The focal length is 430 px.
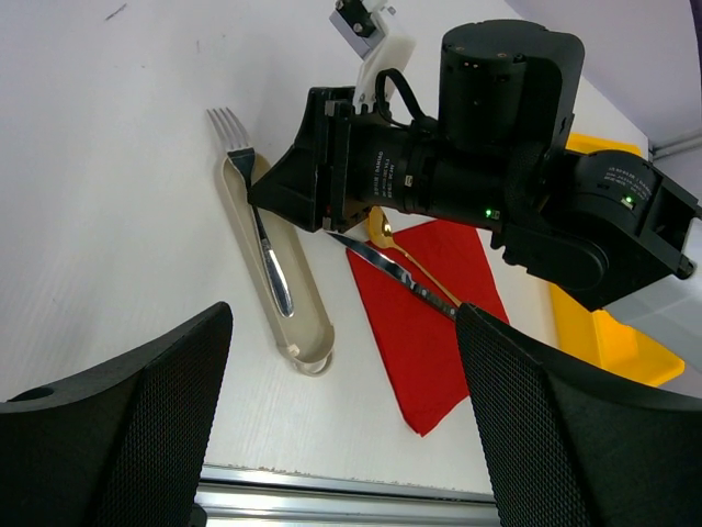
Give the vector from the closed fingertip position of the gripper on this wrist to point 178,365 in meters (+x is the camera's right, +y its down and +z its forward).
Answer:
(-0.039, 0.006, -0.044)

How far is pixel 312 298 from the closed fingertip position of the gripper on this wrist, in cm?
24.8

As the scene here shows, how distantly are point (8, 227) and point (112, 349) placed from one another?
10.5 cm

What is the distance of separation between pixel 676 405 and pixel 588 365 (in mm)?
29

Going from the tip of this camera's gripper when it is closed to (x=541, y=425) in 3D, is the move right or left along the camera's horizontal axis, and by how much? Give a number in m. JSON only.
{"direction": "right", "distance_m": 0.044}

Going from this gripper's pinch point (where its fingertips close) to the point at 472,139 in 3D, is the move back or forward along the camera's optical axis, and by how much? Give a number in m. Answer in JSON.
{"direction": "forward", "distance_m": 0.088}

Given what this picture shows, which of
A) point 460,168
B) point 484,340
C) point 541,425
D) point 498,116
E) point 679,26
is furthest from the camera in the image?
point 679,26

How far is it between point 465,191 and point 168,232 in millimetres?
228

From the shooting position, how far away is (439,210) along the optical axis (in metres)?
0.28

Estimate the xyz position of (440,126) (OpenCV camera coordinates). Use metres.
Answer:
(0.052, -0.081, 0.250)

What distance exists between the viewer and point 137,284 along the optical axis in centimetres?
32.1

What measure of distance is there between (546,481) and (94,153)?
352 millimetres

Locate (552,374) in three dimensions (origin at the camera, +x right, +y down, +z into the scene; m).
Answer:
(0.042, 0.023, 0.089)

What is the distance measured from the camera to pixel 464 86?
8.46 inches

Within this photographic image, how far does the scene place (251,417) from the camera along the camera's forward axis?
35.2 cm

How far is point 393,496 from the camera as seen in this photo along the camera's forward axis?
417mm

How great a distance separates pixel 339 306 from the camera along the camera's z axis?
414 millimetres

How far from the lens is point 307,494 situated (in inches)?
14.48

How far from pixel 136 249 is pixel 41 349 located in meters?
0.09

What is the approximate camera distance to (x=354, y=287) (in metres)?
0.43

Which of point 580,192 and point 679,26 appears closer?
point 580,192

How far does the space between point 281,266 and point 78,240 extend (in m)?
0.15

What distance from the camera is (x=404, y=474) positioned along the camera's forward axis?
0.42 meters

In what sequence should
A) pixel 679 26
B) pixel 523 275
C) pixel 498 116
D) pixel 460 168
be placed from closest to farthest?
pixel 498 116, pixel 460 168, pixel 523 275, pixel 679 26

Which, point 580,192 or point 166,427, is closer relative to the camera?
point 166,427

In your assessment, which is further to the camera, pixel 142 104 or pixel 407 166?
pixel 142 104

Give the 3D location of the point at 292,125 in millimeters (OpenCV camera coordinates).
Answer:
(-58, -136, 416)
